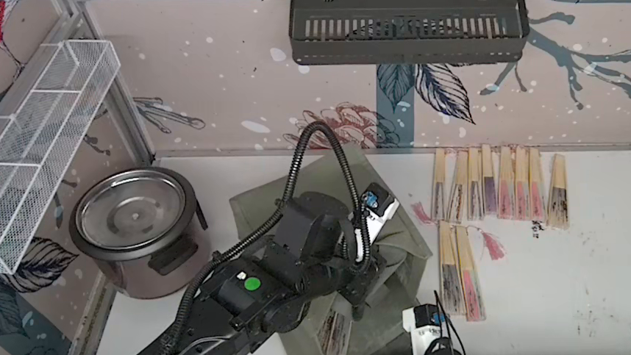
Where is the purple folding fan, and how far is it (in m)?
(487, 170), 1.188 m
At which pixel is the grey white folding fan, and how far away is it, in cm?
(559, 191), 114.8 cm
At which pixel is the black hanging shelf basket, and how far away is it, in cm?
(328, 23), 95.6 cm
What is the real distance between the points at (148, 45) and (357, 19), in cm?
43.4
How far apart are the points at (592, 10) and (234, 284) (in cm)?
86.3
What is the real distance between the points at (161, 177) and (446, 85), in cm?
60.8
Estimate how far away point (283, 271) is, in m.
0.561
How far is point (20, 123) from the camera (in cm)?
79.3
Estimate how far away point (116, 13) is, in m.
1.017
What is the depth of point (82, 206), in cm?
91.2
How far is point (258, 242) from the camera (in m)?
0.576
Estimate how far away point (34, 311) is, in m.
0.894
